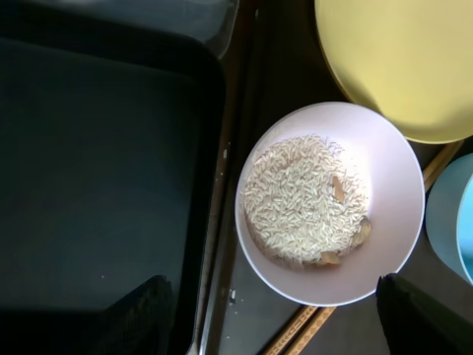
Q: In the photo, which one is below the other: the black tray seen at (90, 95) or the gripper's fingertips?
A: The gripper's fingertips.
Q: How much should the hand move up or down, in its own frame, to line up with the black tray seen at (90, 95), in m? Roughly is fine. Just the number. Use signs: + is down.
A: -0.03
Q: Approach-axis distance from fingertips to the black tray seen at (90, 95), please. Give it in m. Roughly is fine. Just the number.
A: 0.13
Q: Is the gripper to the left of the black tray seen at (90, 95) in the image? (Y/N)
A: N.
